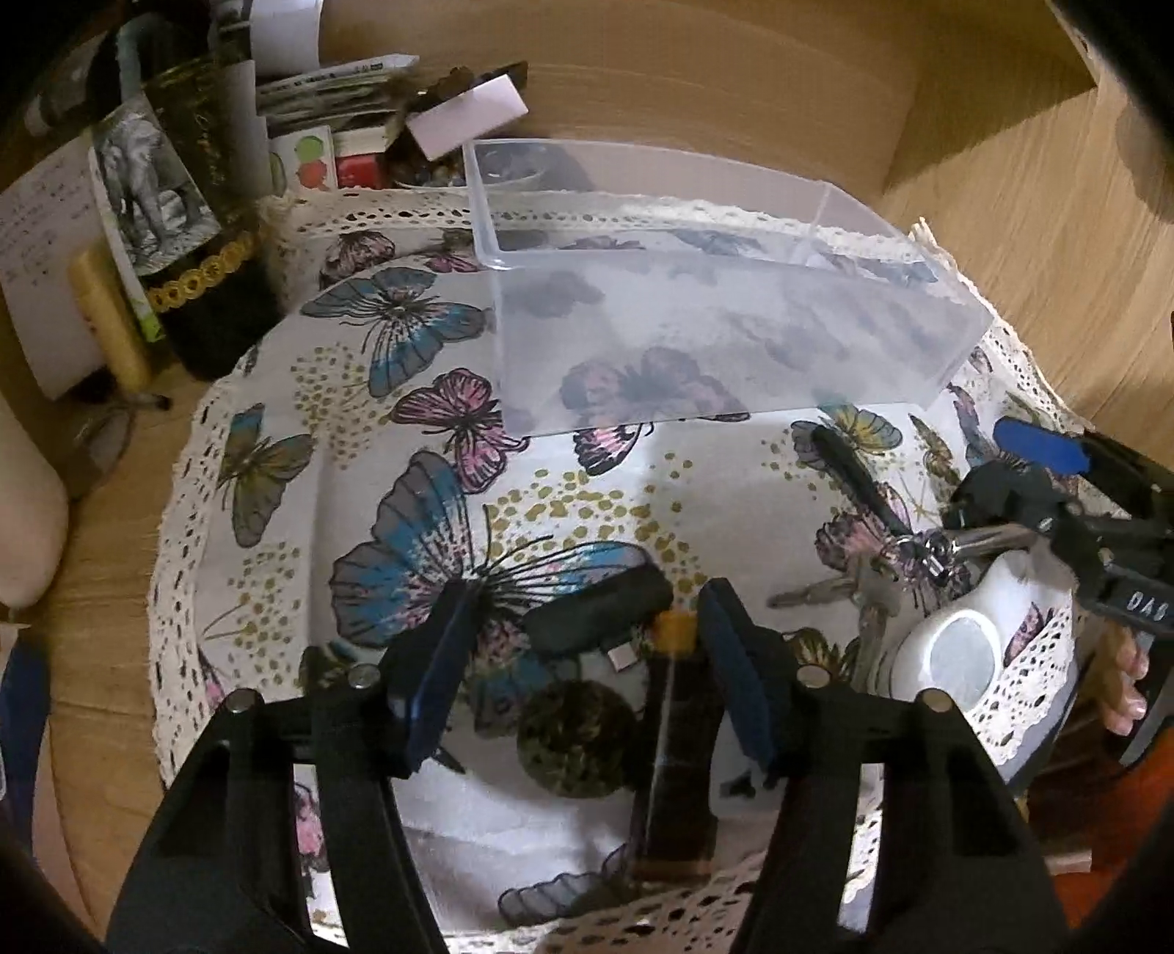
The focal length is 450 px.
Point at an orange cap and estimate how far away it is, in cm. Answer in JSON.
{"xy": [675, 634], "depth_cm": 11.8}
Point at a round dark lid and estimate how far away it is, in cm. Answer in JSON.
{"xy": [577, 737], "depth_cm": 10.3}
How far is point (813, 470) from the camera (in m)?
0.170
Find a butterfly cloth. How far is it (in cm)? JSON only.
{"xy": [309, 455], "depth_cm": 14.5}
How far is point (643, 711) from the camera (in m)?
0.110
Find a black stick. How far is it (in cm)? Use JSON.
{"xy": [599, 609], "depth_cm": 12.7}
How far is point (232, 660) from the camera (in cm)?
9.4
